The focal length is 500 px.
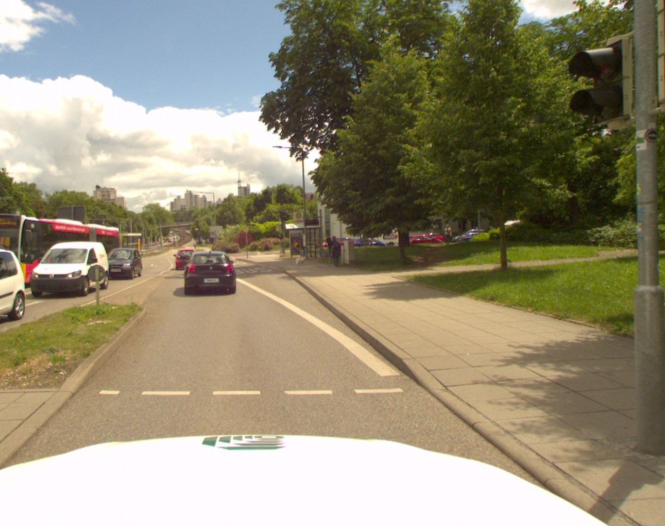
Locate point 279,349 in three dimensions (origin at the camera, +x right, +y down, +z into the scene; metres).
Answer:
(-0.82, 1.24, 7.27)

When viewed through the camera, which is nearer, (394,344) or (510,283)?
(394,344)

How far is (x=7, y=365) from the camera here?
532 cm

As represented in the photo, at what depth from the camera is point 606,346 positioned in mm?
6935

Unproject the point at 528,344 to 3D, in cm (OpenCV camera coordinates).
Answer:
(243, 103, 714)

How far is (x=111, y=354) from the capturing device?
6.75 metres

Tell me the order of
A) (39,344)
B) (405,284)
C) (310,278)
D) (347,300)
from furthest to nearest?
(310,278)
(405,284)
(347,300)
(39,344)

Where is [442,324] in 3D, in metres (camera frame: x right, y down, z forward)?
(1.71, 1.00, 8.84)

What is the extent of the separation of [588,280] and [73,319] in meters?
10.8

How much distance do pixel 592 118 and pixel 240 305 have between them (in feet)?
33.2

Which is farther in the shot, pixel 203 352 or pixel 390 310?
pixel 390 310

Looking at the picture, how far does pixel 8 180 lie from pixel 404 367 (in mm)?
75366

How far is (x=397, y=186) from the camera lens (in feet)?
78.5

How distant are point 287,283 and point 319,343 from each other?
462 inches

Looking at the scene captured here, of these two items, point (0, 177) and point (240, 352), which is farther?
point (0, 177)

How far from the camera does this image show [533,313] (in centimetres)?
965

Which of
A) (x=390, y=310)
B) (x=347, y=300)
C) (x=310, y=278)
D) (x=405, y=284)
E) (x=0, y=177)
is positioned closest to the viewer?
(x=390, y=310)

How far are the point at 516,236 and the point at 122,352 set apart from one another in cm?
3286

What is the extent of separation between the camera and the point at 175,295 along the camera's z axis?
1583 cm

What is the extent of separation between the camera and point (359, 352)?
7.34 metres

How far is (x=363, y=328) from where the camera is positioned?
867 centimetres

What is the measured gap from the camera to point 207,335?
850 centimetres

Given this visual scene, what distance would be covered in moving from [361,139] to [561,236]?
14.9m
